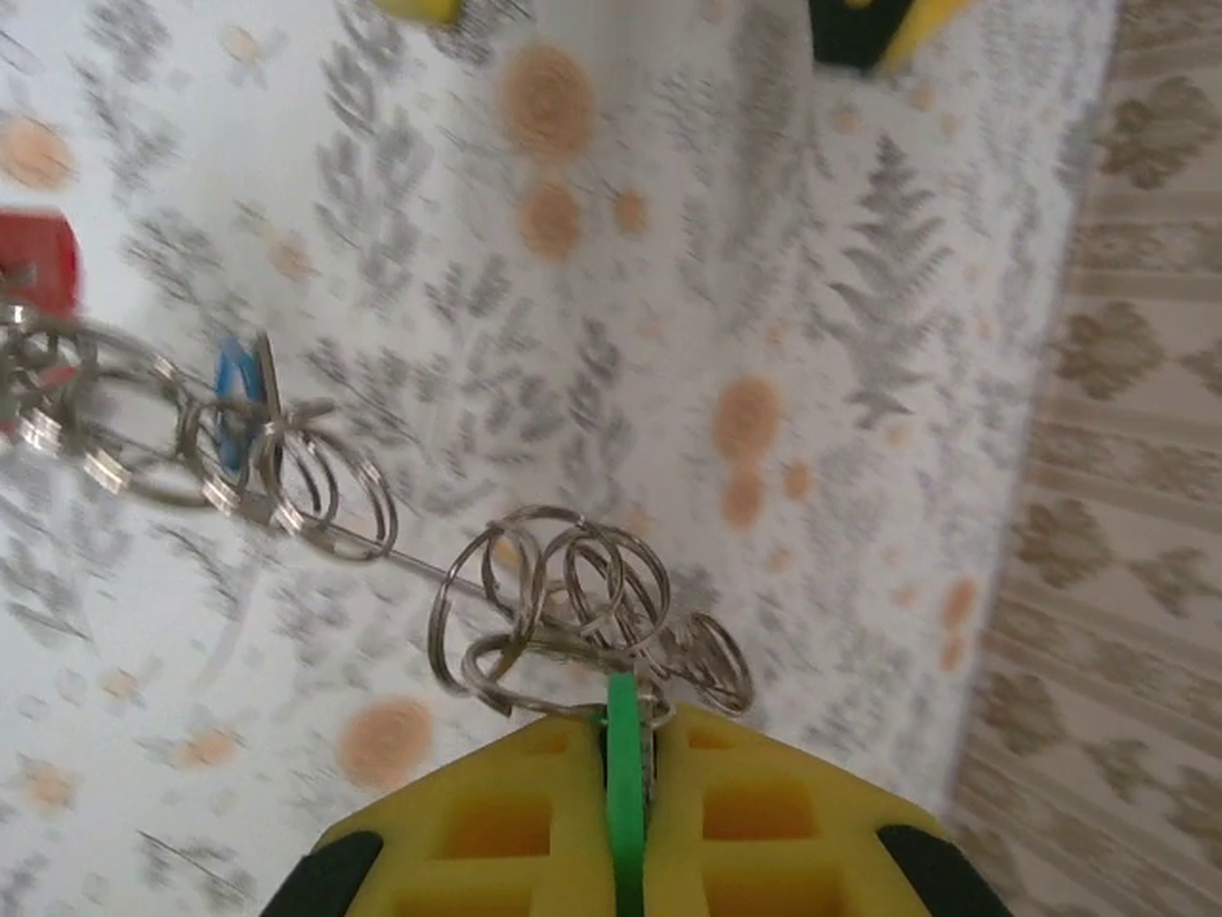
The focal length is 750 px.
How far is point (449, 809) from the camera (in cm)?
6.8
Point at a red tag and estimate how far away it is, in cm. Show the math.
Location: (35, 239)
Edges: (39, 213), (39, 308)
Span in the image = 308 - 213 = 95 px
True span ≈ 2.7 cm
Depth = focal length * true span / span in the image = 750 * 2.7 / 95 = 21.3 cm
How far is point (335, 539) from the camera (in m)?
0.27
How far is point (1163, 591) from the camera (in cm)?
49.4
